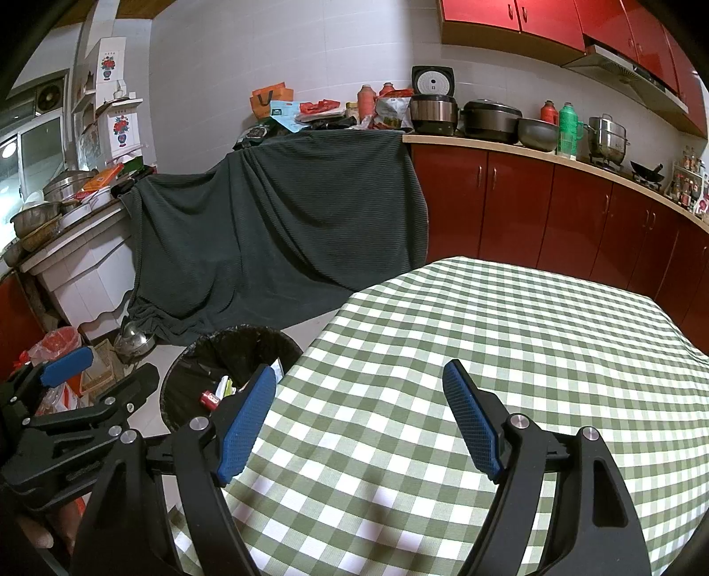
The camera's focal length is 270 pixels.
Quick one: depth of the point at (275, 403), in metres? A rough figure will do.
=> 0.22 m.
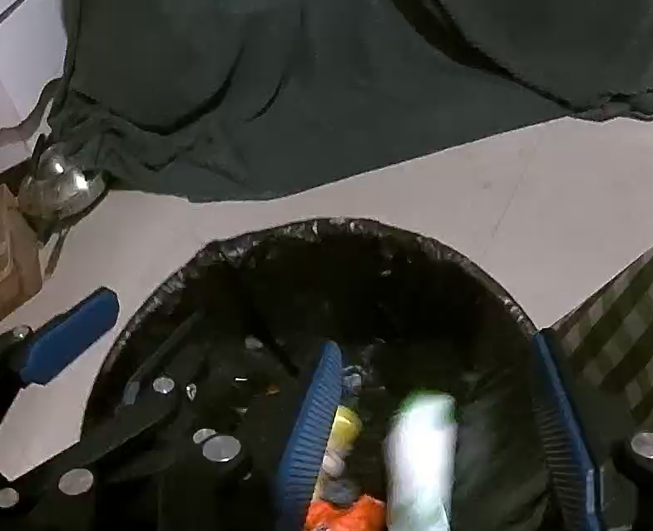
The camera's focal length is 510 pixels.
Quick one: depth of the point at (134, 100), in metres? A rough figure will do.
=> 1.21 m.
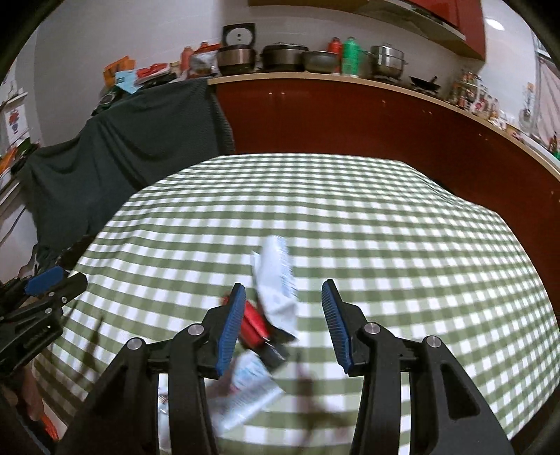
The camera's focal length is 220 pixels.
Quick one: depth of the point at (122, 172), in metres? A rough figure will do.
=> 1.18 m.
